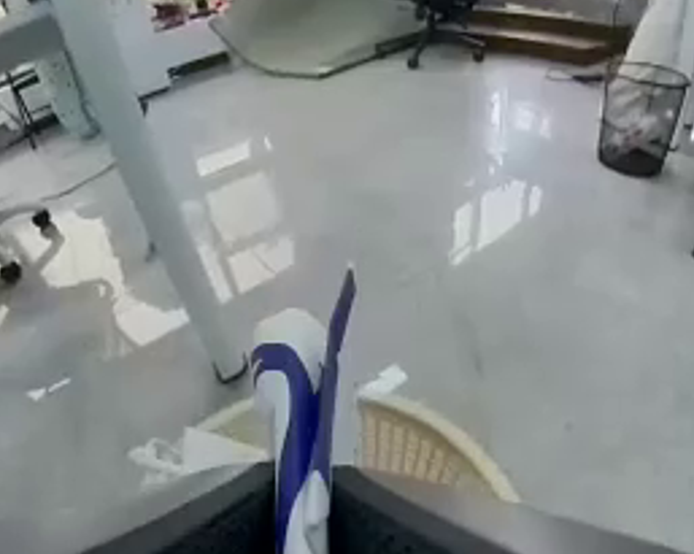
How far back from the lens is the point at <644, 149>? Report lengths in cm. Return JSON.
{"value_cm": 97.4}
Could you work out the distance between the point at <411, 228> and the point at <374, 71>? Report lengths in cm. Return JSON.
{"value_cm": 152.1}
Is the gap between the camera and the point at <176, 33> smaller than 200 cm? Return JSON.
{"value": false}
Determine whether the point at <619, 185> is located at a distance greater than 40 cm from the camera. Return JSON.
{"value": true}
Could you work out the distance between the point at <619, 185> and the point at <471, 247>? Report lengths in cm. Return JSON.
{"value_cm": 51.3}
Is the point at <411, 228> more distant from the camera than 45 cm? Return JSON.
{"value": true}
